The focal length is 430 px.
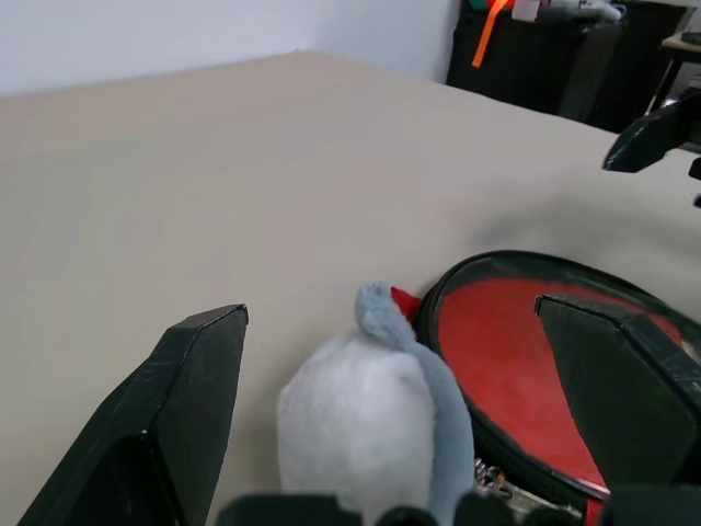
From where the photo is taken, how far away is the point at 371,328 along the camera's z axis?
0.479 feet

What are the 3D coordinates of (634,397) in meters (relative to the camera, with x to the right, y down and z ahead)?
(0.047, 0.022, 0.071)

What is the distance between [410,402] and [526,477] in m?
0.076

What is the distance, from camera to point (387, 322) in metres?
0.147

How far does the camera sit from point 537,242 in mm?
361

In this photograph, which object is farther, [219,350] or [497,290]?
[497,290]

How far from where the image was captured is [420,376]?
137mm

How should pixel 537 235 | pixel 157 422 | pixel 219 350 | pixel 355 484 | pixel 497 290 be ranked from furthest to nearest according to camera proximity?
pixel 537 235, pixel 497 290, pixel 355 484, pixel 219 350, pixel 157 422

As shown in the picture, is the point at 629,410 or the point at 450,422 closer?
the point at 629,410

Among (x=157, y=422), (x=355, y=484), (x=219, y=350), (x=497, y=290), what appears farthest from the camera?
(x=497, y=290)

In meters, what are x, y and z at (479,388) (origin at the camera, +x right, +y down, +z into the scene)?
(0.063, 0.060, 0.212)

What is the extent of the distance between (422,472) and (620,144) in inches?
9.15

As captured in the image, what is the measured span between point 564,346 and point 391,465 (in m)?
0.059

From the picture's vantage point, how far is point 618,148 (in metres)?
0.253

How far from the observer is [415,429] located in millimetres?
128

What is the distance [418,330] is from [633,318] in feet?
0.527

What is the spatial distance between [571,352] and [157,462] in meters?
0.081

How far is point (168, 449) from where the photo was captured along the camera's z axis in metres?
0.062

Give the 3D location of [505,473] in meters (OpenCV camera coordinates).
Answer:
(0.063, 0.083, 0.173)

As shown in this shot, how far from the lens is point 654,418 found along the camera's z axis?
6.6cm

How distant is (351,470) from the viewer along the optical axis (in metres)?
0.121
